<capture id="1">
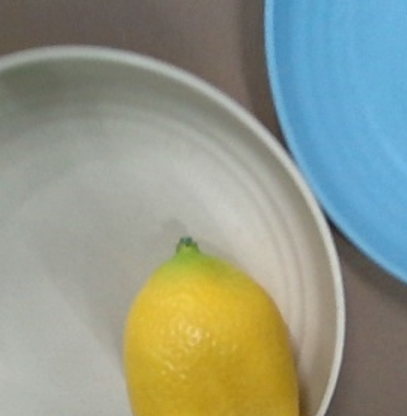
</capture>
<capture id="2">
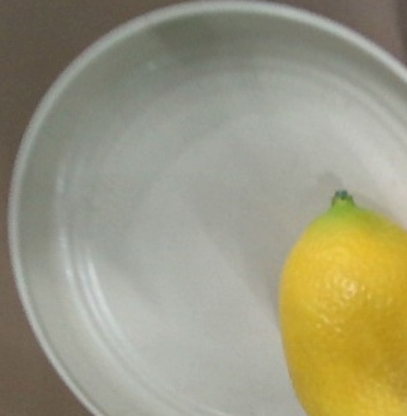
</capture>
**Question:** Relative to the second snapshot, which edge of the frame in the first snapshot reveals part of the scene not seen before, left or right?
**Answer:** Right.

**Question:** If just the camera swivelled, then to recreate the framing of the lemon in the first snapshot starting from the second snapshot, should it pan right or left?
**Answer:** Right.

